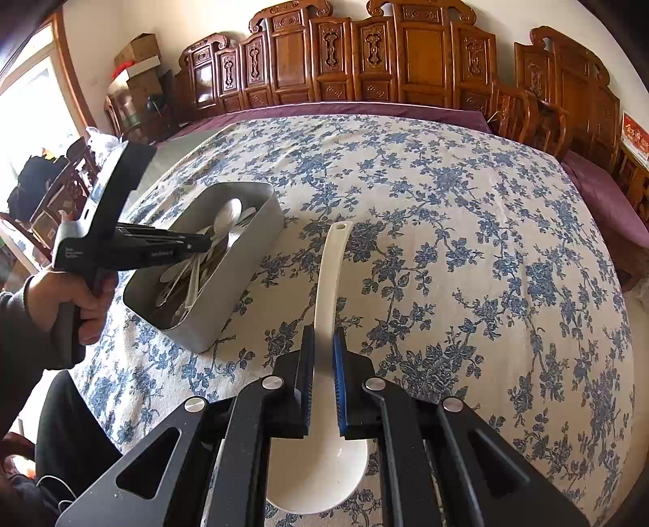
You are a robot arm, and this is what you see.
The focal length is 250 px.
Looking through the camera, the spot at pixel (162, 222) is about thirty-nine centimetres away.
The spot at pixel (138, 222) appears at a camera distance of forty-one centimetres.
Straight-line distance, the bin located at (243, 276) to the blue floral cloth located at (467, 243): twenty-six centimetres.
The camera sees the spot at pixel (425, 103) at a depth of ninety-one centimetres.
The 3D distance between the spot at pixel (162, 222) and the spot at pixel (474, 85) comes to one hundred thirty-one centimetres.
In this image, the depth of the bin located at (243, 276) is roughly twenty-six centimetres.
For the white ladle located at (327, 284) versus the blue floral cloth located at (467, 243), closer to the camera is the white ladle.
